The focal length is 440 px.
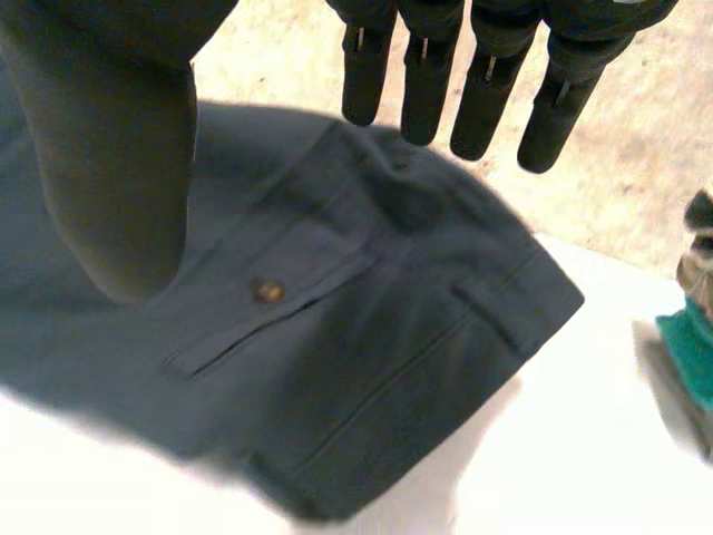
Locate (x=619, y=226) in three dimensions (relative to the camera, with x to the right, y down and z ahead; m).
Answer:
(0.397, -0.055, 0.646)

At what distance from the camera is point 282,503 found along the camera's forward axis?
0.694 ft

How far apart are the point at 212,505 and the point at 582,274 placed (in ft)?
1.743

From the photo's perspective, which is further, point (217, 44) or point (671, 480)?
point (217, 44)

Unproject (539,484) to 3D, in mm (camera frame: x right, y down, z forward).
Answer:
(111, 130, 257)

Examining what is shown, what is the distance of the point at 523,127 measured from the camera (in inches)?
25.63

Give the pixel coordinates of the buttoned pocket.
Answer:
[265, 291]

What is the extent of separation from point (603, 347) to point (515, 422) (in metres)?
0.176

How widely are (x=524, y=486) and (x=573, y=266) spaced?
0.415 m

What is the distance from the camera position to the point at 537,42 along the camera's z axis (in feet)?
1.986

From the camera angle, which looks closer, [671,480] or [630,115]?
[671,480]

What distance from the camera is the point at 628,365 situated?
0.397 metres

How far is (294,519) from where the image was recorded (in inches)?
8.16

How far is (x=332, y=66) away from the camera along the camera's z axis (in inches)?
28.75

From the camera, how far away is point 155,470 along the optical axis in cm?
21.8

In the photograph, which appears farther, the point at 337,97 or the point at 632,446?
the point at 337,97

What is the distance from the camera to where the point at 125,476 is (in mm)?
213

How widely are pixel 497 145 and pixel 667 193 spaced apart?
9.55 inches
